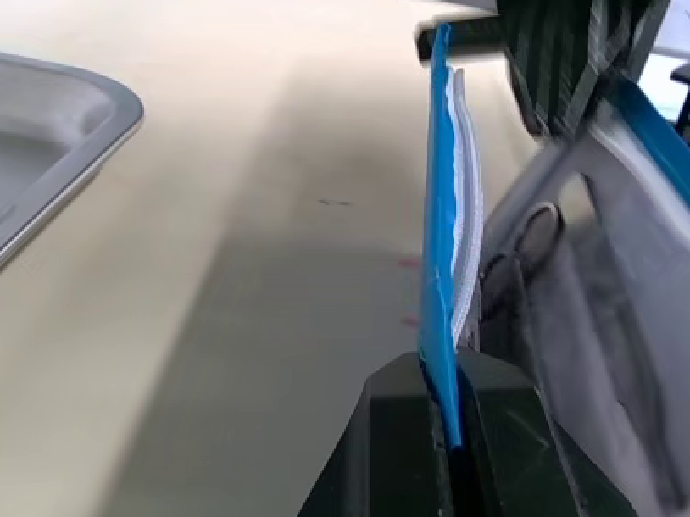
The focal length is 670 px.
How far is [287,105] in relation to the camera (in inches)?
14.31

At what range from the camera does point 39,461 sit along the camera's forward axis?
0.154 metres

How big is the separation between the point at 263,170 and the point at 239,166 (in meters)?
0.010

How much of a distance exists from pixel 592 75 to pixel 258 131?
0.599ft

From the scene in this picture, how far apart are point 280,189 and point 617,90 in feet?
0.462

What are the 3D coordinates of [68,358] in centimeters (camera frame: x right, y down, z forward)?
(-7.6, 2.8, 18.4)

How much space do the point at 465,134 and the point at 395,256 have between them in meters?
0.103

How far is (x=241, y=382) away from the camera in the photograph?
0.184 metres

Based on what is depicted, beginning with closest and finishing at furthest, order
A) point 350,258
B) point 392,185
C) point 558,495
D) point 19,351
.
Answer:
point 558,495 → point 19,351 → point 350,258 → point 392,185

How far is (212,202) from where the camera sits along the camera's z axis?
10.44 inches

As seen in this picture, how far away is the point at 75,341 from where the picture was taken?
0.190m

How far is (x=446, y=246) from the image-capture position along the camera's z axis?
0.333 feet

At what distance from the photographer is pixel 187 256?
0.762 ft

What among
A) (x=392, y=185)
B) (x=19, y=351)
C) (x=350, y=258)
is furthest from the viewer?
(x=392, y=185)

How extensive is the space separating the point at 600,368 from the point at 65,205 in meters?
0.193

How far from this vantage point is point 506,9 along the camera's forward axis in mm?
217

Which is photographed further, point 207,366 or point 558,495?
point 207,366

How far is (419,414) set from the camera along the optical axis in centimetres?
7.0

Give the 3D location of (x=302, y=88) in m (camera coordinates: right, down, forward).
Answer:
(-0.024, -0.096, 0.387)

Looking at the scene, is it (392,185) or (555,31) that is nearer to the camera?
(555,31)

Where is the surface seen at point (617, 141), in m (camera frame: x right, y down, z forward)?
(0.071, -0.030, 0.173)

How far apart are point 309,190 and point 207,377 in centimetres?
12.0

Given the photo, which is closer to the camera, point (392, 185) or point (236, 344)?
point (236, 344)
